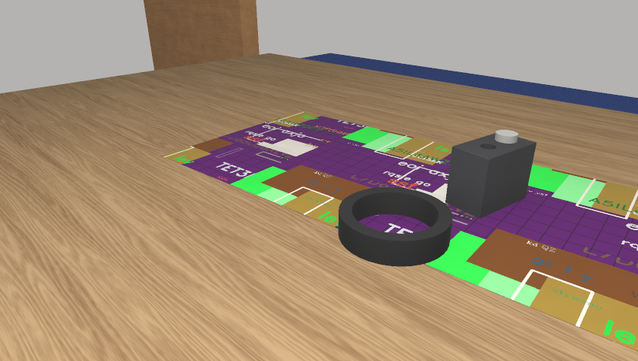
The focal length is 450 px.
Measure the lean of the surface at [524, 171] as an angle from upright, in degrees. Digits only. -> 0
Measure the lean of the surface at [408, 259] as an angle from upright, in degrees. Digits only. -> 0
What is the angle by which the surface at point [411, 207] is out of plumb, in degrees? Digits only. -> 0
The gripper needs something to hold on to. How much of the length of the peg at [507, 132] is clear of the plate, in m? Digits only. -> 0.007
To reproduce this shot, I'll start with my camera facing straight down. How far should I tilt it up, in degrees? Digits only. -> 66
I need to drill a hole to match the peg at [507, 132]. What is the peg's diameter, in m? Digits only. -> 0.021
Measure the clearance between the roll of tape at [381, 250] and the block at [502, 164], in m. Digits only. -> 0.038
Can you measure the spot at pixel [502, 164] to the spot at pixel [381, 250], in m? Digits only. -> 0.156
